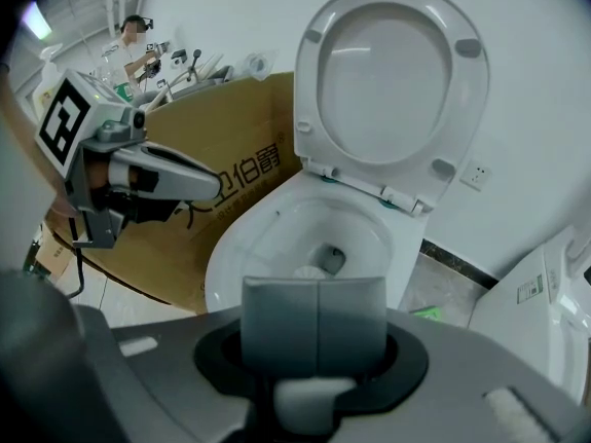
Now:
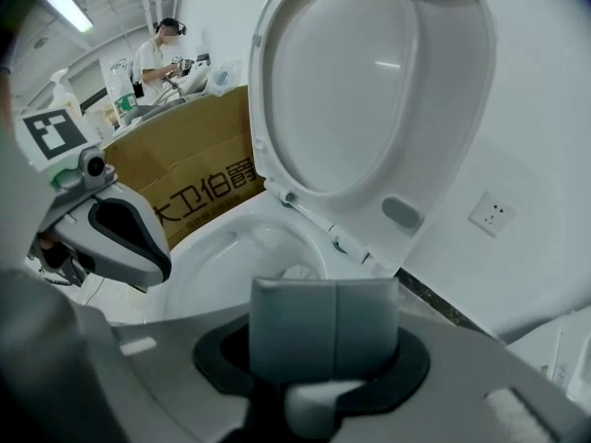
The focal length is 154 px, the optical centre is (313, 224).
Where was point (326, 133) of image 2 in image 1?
[384, 118]
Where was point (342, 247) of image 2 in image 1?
[394, 202]
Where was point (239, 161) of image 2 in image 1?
[267, 147]
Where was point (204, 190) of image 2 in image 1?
[236, 176]
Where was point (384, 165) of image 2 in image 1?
[434, 141]
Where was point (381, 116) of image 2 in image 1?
[430, 112]
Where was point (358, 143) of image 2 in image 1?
[412, 127]
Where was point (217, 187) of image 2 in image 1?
[248, 173]
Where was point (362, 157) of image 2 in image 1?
[415, 136]
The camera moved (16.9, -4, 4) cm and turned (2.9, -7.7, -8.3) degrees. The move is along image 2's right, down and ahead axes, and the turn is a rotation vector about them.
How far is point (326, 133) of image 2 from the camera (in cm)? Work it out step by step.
Same point in image 1: (384, 118)
Lens distortion: too large to triangulate
Depth ~ 18.2 cm
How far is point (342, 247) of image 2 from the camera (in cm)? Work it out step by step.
Same point in image 1: (394, 202)
Lens distortion: too large to triangulate
Depth ~ 23.9 cm
